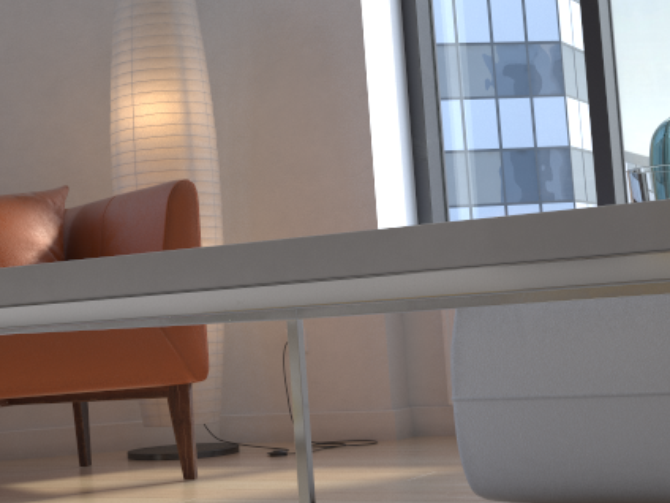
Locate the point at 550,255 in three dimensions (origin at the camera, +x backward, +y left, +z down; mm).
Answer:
(-972, -144, 3)

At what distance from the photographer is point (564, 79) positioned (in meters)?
4.87

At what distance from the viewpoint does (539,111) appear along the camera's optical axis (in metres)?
4.90

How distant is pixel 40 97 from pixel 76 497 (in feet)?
5.96

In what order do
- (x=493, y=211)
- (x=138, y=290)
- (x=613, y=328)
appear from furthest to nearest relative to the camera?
(x=493, y=211) > (x=613, y=328) > (x=138, y=290)

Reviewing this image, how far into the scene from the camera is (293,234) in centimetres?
478

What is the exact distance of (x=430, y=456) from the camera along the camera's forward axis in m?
3.99

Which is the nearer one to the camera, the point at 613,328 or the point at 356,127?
the point at 613,328

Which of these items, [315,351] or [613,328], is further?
[315,351]

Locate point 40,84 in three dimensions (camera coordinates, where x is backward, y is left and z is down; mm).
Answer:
(-4769, 1017, -578)

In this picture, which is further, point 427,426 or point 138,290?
point 427,426

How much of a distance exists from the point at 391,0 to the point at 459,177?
2.18ft

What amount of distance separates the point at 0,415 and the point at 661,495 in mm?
2776

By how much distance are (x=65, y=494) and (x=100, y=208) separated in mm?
925

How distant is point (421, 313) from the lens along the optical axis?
15.5ft

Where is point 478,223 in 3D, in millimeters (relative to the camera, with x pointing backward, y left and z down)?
(-995, -98, -19)

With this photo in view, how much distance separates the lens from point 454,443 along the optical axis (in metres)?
4.36

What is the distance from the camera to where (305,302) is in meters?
1.05

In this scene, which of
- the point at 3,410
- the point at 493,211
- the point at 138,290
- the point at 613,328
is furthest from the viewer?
the point at 493,211

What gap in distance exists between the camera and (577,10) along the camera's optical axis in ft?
15.9

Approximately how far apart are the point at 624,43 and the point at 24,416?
2357mm

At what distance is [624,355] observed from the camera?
243 centimetres

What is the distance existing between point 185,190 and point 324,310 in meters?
1.52
